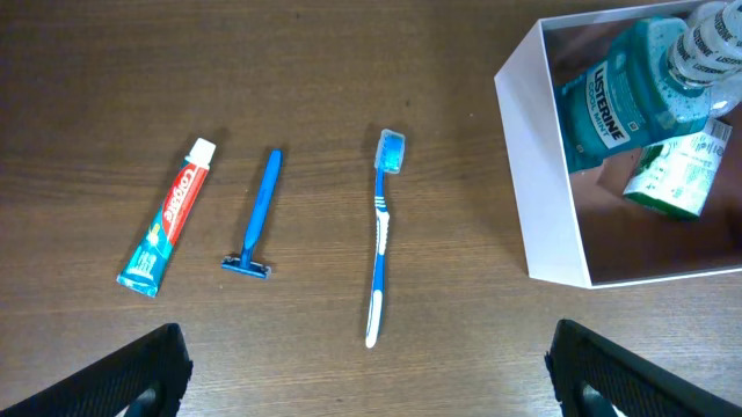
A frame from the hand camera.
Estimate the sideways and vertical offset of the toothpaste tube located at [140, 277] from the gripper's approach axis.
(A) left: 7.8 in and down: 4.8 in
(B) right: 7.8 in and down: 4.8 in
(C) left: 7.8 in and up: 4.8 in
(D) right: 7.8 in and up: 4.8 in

(A)

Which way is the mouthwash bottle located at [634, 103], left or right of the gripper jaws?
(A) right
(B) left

(A)

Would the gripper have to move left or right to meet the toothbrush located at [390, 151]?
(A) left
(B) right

(B)

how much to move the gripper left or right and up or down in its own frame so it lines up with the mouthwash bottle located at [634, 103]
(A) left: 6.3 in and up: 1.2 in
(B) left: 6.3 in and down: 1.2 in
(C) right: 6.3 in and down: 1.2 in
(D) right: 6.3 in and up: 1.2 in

(D)

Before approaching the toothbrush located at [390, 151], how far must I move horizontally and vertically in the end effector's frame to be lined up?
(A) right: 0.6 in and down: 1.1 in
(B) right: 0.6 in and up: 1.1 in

(A)

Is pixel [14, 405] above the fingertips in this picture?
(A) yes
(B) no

(B)

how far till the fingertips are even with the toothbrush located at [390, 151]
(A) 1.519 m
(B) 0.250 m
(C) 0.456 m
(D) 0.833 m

(B)

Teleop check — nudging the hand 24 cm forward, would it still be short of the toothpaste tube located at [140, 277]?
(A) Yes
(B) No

(B)

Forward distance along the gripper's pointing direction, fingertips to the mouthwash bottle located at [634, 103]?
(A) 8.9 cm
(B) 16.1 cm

(B)

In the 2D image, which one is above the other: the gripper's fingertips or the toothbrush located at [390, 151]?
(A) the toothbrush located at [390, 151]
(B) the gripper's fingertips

(A)

